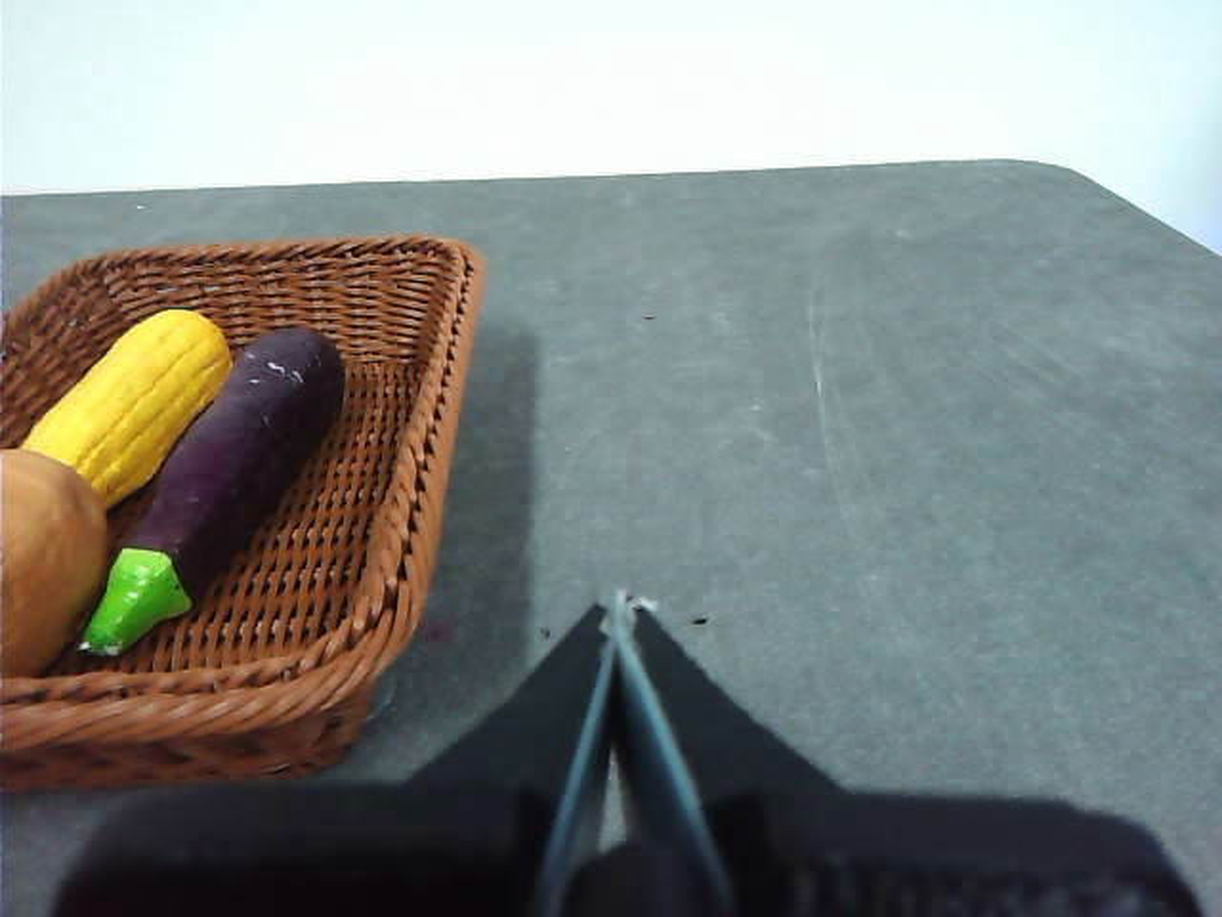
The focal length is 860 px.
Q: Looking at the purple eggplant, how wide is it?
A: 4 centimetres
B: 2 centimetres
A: A
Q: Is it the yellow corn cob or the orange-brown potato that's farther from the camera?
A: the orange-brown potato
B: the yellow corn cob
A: B
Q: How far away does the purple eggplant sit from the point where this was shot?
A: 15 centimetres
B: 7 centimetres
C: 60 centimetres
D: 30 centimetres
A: D
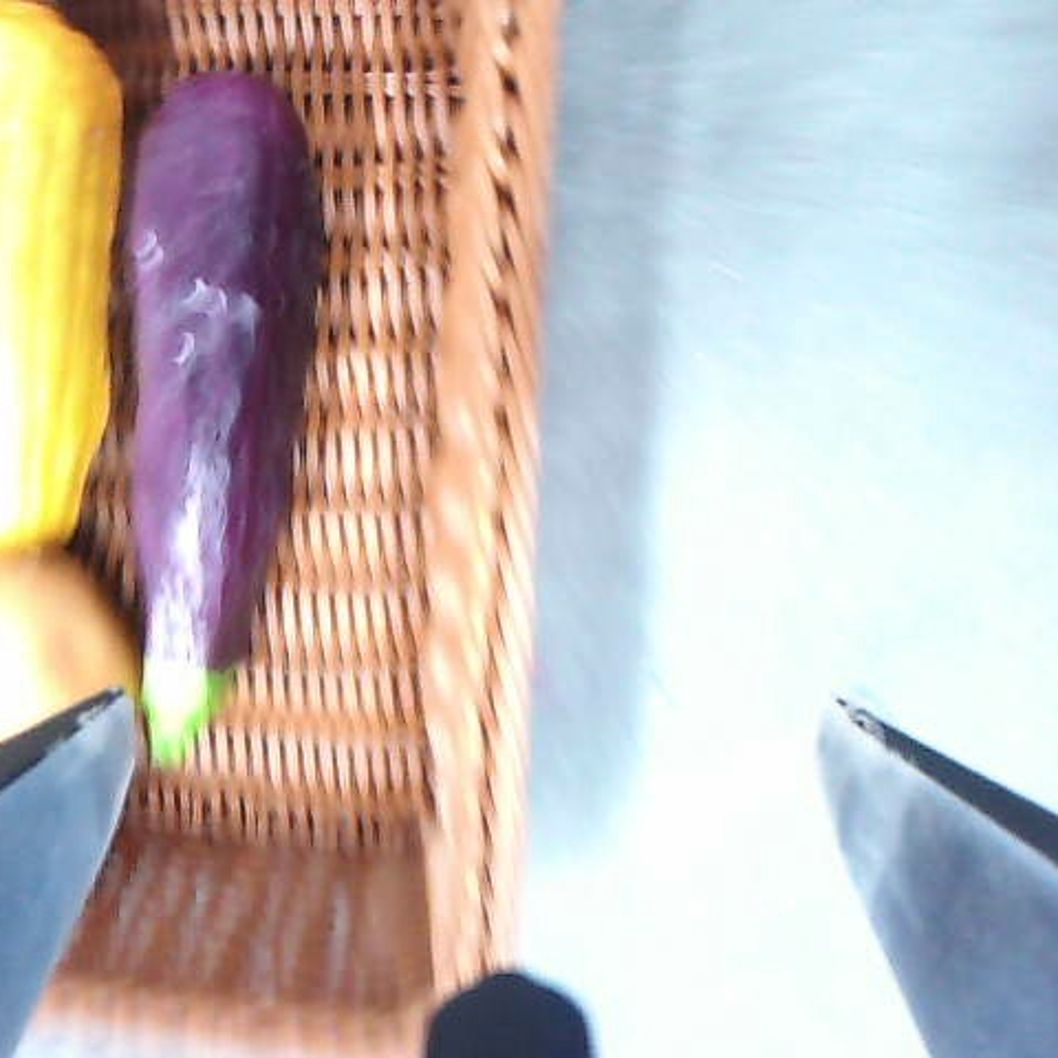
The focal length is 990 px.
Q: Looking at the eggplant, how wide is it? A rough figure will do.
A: 4 centimetres
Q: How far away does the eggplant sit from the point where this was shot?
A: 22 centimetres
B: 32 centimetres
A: A
